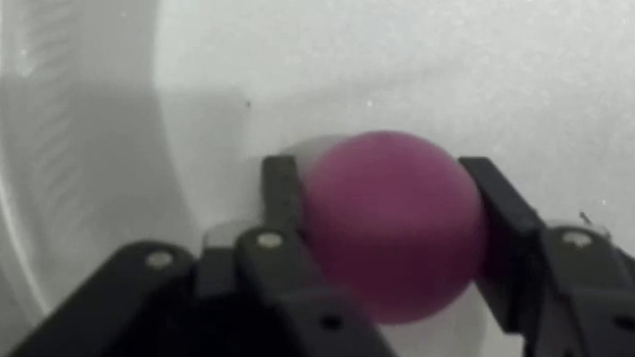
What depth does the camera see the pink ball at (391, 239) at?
About 14.3 centimetres.
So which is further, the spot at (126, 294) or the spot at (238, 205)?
The spot at (238, 205).
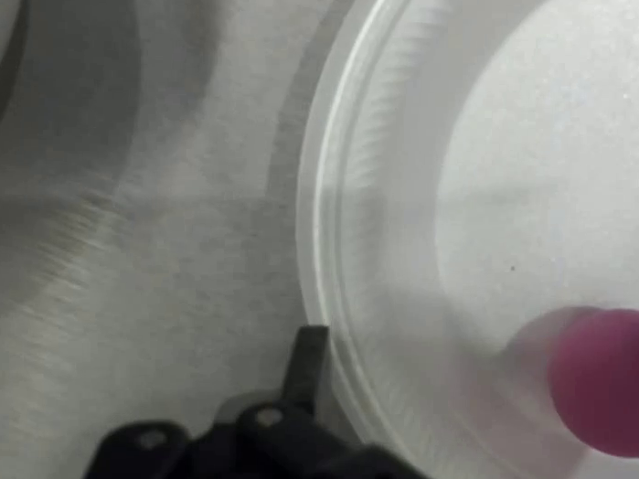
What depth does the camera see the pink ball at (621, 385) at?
About 17.4 centimetres.
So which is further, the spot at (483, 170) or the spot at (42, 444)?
The spot at (42, 444).
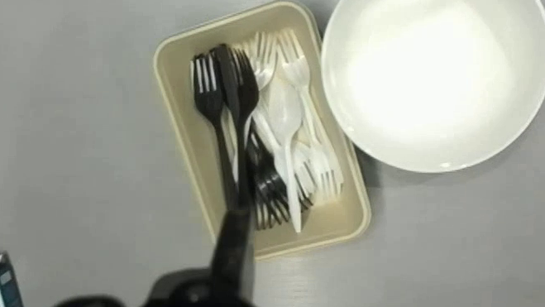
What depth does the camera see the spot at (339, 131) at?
About 54.7 centimetres.
